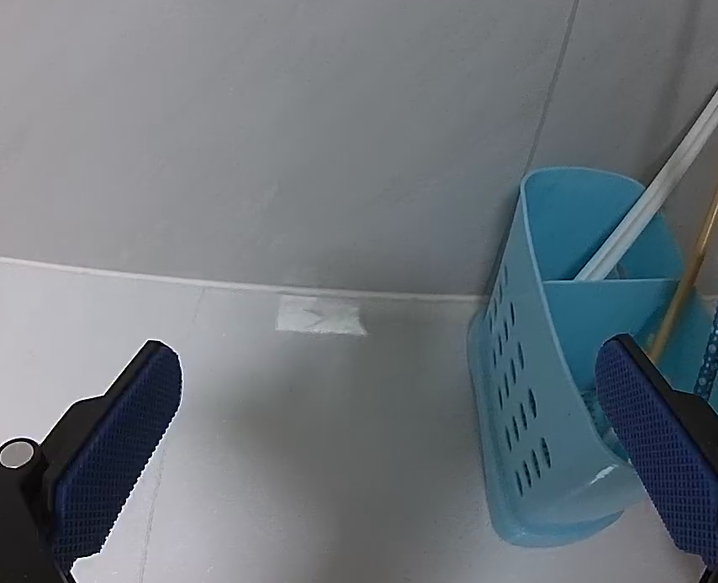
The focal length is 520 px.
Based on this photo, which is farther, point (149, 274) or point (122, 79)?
point (149, 274)

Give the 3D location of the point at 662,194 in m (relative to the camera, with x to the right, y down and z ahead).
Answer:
(0.152, -0.044, 0.225)

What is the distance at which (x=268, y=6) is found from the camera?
0.651ft

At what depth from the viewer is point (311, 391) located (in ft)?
1.025

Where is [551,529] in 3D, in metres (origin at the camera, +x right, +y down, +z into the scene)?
(0.095, 0.126, 0.235)

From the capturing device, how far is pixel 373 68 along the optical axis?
0.223m

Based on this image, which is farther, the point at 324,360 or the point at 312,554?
the point at 324,360

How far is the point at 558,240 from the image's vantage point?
269 millimetres

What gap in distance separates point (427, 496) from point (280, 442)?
0.088m

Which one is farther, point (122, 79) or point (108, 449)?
point (122, 79)

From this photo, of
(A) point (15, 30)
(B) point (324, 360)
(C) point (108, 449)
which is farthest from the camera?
(B) point (324, 360)

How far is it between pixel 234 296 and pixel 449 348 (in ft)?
0.488

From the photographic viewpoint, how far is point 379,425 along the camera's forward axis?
11.87 inches

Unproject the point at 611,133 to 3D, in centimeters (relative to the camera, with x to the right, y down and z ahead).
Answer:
(13.5, -8.1, 24.4)

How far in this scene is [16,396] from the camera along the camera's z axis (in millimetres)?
285

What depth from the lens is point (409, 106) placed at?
0.782ft

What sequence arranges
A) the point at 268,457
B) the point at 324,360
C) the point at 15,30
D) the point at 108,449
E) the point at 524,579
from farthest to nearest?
the point at 324,360 → the point at 268,457 → the point at 524,579 → the point at 15,30 → the point at 108,449

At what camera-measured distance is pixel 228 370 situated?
1.040 feet

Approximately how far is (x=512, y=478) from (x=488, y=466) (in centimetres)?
2.9

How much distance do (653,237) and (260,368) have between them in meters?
0.239

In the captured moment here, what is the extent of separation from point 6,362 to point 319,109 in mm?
274

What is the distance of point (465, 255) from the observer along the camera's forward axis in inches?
12.71

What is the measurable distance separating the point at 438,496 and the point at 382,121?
8.05 inches
